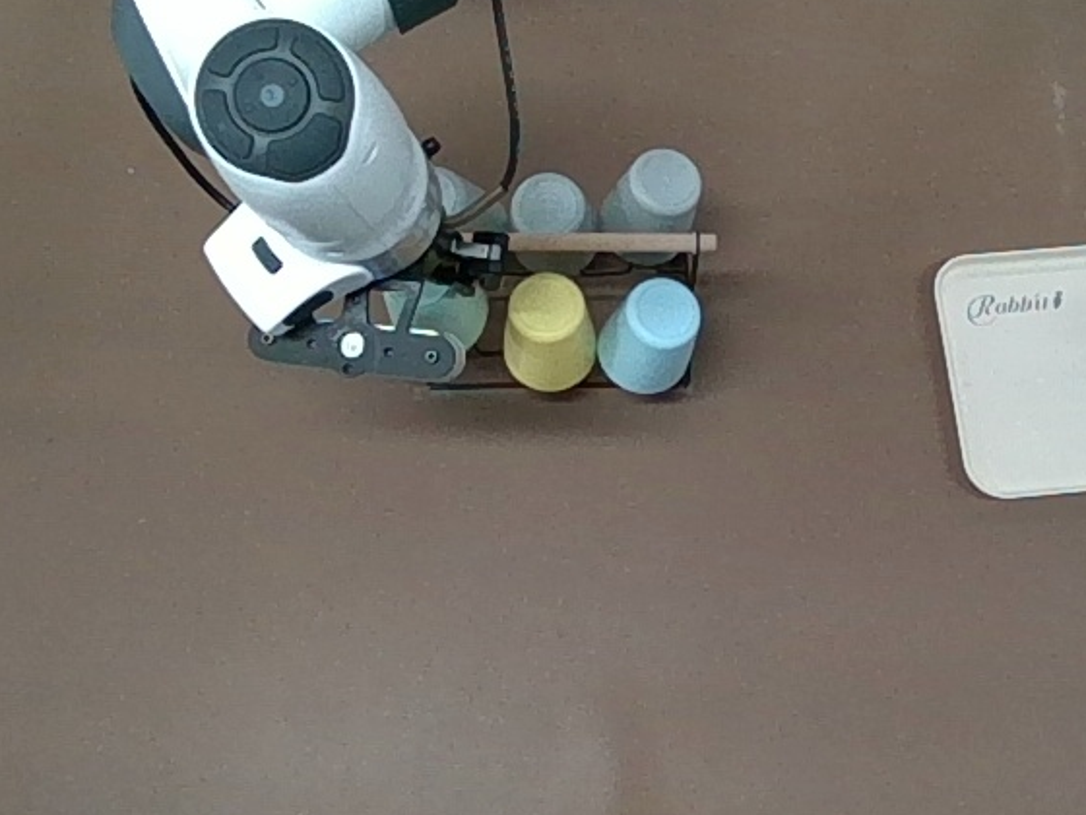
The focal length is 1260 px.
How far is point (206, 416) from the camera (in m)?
1.10
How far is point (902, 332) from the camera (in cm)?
112.3
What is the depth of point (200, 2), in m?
0.56
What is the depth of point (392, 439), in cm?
109.1
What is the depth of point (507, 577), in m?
1.05
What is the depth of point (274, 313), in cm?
68.4
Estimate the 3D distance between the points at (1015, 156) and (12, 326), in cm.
92.6
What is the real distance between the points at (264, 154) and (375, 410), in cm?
58.1
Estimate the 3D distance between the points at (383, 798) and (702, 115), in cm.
66.3
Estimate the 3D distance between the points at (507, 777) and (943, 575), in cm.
39.3
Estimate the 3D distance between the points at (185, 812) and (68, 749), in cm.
10.7
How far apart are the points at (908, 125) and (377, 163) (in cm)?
74.1
